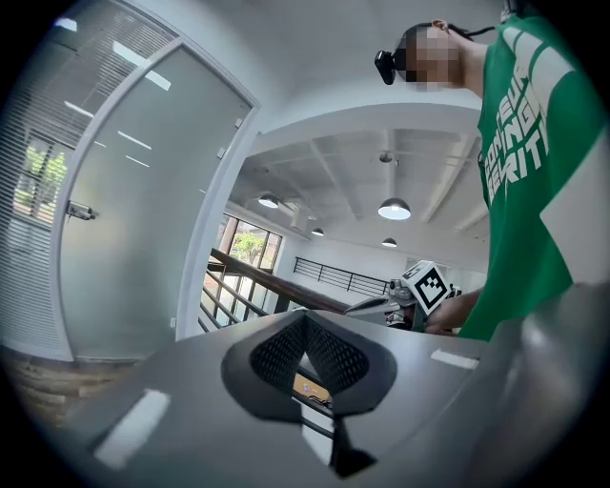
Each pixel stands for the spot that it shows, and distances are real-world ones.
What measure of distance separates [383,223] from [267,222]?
184.56 inches

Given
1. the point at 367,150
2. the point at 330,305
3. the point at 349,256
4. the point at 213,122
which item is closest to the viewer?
the point at 330,305

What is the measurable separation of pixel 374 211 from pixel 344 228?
5.471 feet

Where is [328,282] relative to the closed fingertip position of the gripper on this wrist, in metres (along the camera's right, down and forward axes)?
(0.983, 1.803, 6.181)

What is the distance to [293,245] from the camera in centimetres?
688.0

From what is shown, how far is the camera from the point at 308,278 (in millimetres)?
6706

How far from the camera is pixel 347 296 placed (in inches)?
229.15

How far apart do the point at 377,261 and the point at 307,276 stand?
3.254 metres

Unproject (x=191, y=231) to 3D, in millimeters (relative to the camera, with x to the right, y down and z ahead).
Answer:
(-785, -70, 828)

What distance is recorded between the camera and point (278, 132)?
41.10 inches

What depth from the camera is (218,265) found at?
4.348m

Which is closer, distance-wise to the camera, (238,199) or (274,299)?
(238,199)

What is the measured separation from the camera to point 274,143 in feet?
3.889

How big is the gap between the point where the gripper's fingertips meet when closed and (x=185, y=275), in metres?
1.114

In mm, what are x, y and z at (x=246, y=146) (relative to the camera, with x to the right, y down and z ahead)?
(-482, -767, 987)

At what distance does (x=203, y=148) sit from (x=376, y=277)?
20.653 ft

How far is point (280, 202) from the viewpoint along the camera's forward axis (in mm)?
3961

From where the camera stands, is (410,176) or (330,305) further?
(410,176)

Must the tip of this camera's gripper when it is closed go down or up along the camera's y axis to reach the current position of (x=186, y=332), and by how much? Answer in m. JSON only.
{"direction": "down", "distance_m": 0.639}

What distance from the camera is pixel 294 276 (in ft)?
22.852

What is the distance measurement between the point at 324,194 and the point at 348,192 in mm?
820

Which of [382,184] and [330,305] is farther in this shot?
[382,184]

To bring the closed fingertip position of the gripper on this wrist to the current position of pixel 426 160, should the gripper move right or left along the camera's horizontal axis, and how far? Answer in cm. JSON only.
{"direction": "right", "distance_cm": 250.6}

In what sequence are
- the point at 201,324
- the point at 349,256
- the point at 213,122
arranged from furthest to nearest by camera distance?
the point at 349,256 → the point at 201,324 → the point at 213,122

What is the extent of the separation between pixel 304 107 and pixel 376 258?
5.833 m

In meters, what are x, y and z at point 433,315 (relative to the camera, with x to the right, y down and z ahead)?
(0.196, 0.114, 0.165)

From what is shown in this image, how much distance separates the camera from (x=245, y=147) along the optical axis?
98.2cm
